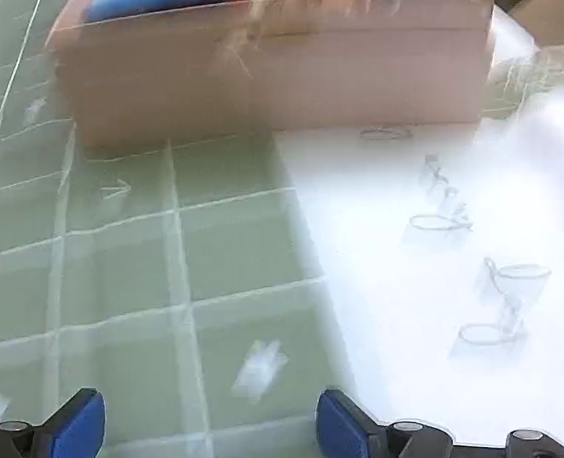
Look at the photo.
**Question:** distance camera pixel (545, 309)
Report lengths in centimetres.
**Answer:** 18.3 centimetres

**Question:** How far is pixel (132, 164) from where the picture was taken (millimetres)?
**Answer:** 251 millimetres

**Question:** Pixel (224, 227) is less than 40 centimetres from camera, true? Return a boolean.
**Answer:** true

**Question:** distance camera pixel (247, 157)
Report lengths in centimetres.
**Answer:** 24.8 centimetres

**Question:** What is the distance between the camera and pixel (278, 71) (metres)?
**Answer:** 0.238 metres

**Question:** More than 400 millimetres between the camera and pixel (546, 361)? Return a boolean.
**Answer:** false

